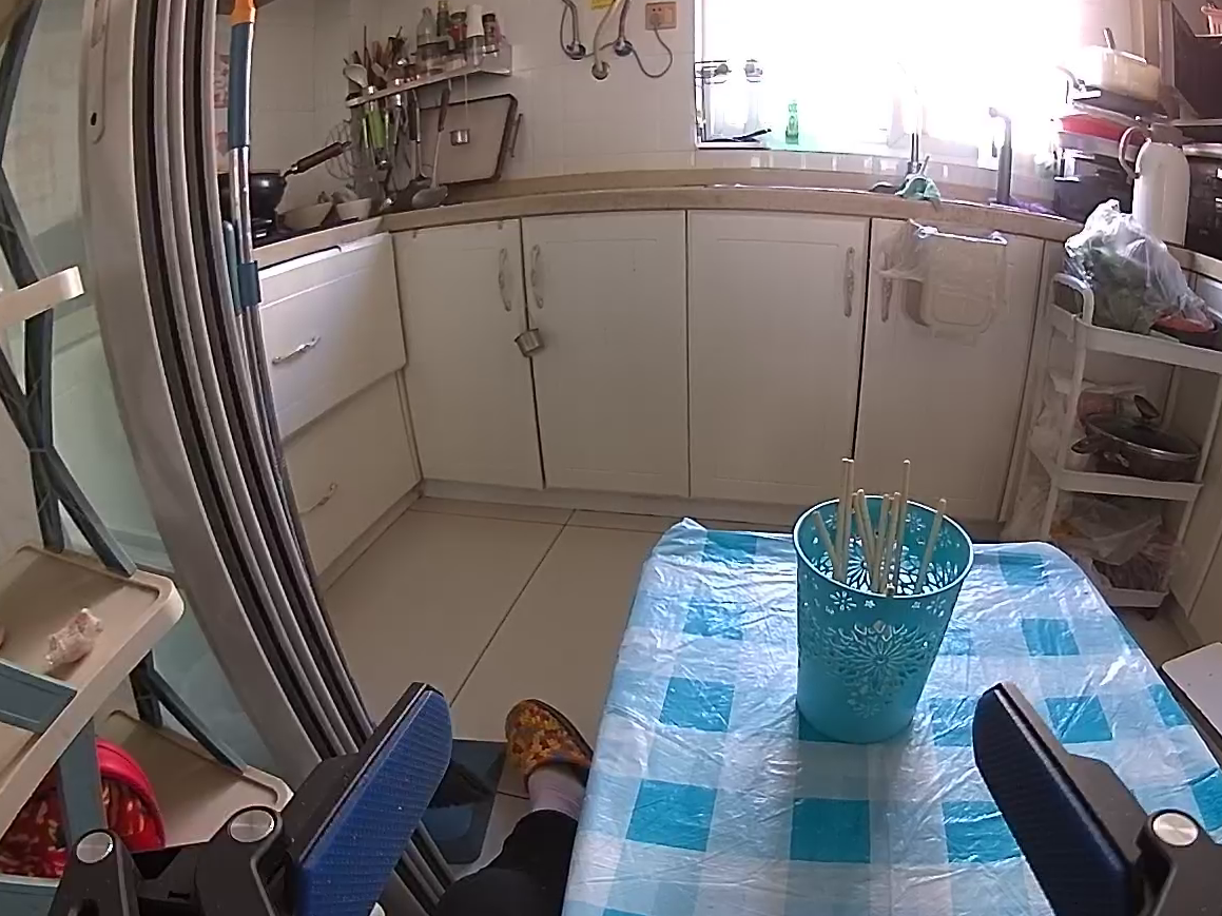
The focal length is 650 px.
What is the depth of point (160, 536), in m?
0.326
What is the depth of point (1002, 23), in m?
1.308
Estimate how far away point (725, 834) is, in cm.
40.3
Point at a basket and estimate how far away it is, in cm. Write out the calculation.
Pixel: (868, 651)
Opposite edges: (798, 621), (948, 621)
Apparent size = 948 - 798 = 150 px
Real size ≈ 10.5 cm
Distance = focal length · real size / apparent size = 650 · 10.5 / 150 = 45.5 cm
